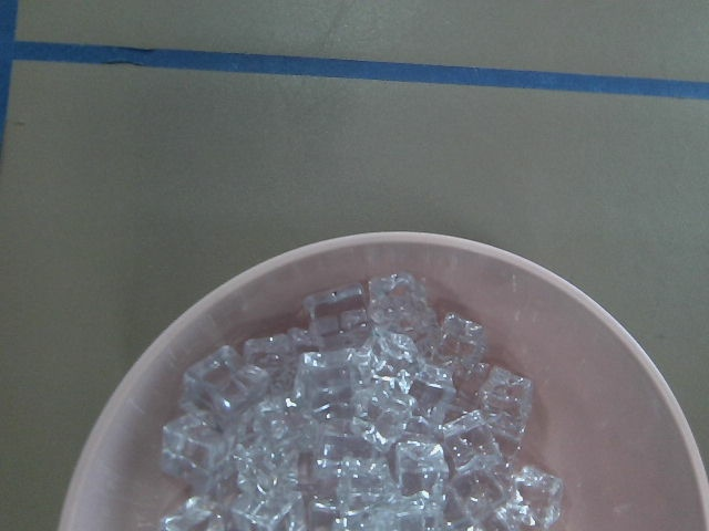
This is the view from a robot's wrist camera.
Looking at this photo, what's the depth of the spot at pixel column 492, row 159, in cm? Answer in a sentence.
From the lens, the spot at pixel column 492, row 159 is about 28 centimeters away.
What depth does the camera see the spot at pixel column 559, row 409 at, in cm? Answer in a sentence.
The spot at pixel column 559, row 409 sits 22 centimeters from the camera.
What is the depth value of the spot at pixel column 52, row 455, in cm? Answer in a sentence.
In camera coordinates, the spot at pixel column 52, row 455 has a depth of 24 centimeters.
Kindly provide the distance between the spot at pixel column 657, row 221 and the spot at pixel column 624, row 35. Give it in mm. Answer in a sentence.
Measured point to point, the spot at pixel column 657, row 221 and the spot at pixel column 624, row 35 are 109 millimeters apart.
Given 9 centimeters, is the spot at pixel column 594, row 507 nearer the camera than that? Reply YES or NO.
NO.
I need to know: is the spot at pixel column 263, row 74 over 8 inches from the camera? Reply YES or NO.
YES.
